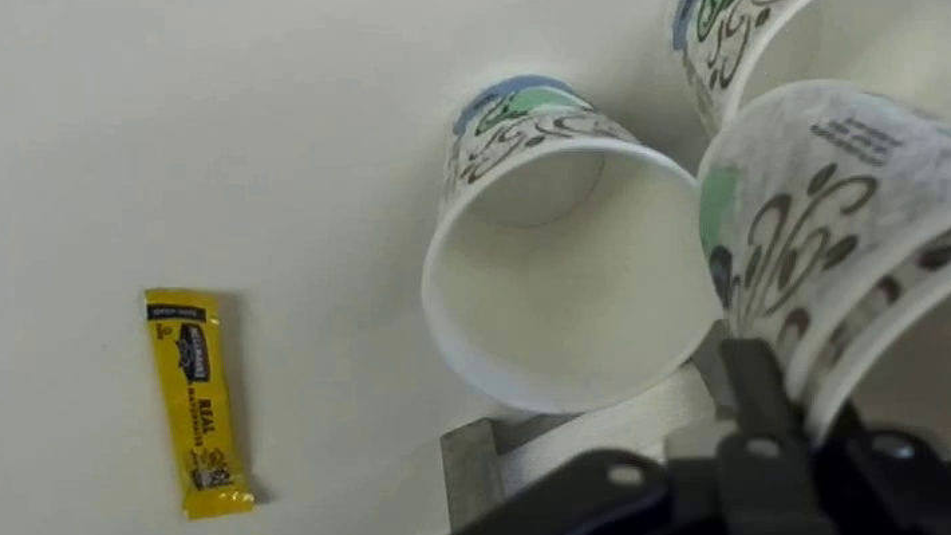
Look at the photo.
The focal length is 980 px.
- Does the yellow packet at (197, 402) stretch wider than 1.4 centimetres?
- yes
